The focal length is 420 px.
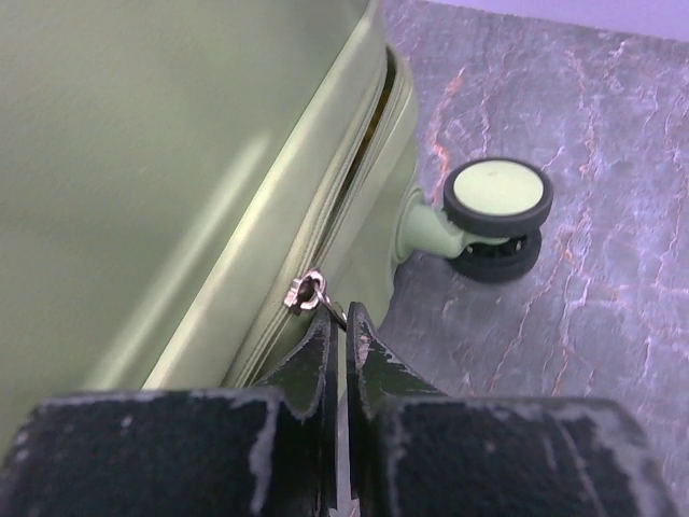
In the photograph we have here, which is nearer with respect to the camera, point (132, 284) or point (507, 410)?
point (507, 410)

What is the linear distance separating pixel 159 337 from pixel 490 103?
0.997 ft

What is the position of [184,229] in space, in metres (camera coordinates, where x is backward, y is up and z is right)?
(-0.105, 0.007, -0.042)

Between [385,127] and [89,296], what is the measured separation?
107 mm

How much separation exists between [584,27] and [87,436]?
0.437 meters

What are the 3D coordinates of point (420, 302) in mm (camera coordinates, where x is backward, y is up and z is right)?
(-247, -26, 40)

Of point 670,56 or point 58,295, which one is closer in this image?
point 58,295

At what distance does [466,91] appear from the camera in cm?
33.9

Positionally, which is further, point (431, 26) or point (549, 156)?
point (431, 26)

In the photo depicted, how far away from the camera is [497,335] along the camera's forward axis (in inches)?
8.90

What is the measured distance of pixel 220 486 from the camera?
1.17 inches

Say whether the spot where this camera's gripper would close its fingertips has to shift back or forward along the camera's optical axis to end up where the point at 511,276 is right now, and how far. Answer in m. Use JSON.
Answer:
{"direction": "forward", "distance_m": 0.089}

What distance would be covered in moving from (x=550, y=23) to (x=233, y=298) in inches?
15.38

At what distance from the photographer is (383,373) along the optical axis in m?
0.086

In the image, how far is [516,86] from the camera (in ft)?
1.077

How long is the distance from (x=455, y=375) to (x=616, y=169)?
0.561 feet

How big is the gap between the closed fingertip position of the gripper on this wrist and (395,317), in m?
0.101

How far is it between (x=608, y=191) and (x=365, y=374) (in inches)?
9.54

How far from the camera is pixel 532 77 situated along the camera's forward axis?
1.083 ft

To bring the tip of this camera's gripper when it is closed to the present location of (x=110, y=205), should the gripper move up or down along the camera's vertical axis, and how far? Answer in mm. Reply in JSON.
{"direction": "up", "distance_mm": 31}

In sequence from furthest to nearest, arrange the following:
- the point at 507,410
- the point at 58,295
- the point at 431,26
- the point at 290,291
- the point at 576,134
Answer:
the point at 431,26, the point at 576,134, the point at 290,291, the point at 58,295, the point at 507,410

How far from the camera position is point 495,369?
217mm

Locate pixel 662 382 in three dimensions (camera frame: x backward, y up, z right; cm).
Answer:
(-19.6, -5.9, 14.7)

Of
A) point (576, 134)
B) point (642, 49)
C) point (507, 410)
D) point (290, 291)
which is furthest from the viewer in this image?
point (642, 49)

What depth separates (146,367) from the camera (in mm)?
101

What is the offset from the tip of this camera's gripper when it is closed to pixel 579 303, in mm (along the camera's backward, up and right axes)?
(-76, -5, 126)

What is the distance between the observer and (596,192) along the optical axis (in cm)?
26.0
